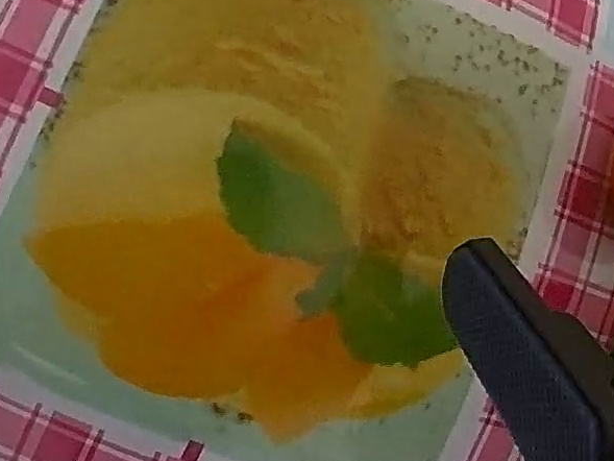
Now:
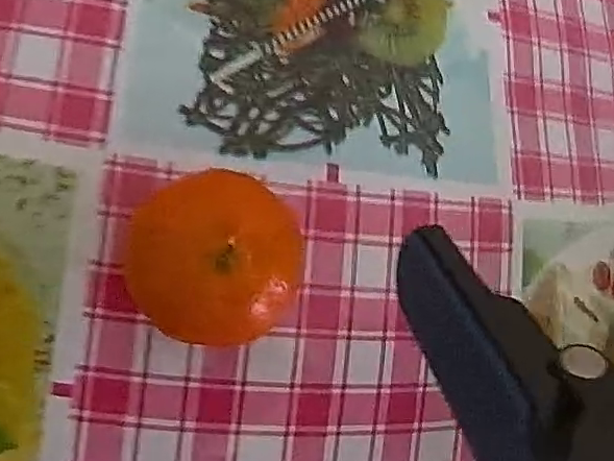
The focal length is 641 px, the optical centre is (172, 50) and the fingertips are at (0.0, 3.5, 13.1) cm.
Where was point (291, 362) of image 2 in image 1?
out of view
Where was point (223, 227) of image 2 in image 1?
out of view
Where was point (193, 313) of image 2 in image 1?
out of view
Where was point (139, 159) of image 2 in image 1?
out of view
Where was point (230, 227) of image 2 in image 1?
out of view
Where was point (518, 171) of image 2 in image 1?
out of view
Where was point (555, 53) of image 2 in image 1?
out of view
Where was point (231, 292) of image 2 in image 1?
out of view
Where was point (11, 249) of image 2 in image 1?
[508, 132]
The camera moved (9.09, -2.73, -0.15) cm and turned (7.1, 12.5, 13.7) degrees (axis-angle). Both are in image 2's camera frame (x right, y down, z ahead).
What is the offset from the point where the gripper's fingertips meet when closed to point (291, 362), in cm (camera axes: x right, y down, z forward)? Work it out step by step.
Same point in image 1: out of view, so can't triangulate
Depth ≈ 14.5 cm
Right of the camera ≈ 3.0 cm
Down from the camera ≈ 7.8 cm
From the fingertips = (right, down, depth) - fingertips = (3.0, 7.8, 14.5) - (0.0, 3.5, 13.1) = (3.0, 4.3, 1.4) cm
Between the fingers? no
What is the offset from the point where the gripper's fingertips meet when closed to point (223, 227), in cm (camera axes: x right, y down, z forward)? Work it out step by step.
Same point in image 1: out of view, so can't triangulate
Depth ≈ 12.5 cm
Right of the camera = (x - centre x) × depth / focal length = (223 - 172) × 12.5 / 641 = 1.0 cm
Down from the camera = (y - centre y) × depth / focal length = (227 - 50) × 12.5 / 641 = 3.5 cm
From the fingertips = (right, down, depth) - fingertips = (1.0, 3.5, 12.5) - (0.0, 3.5, 13.1) = (1.0, 0.0, -0.6) cm
Between the fingers? yes
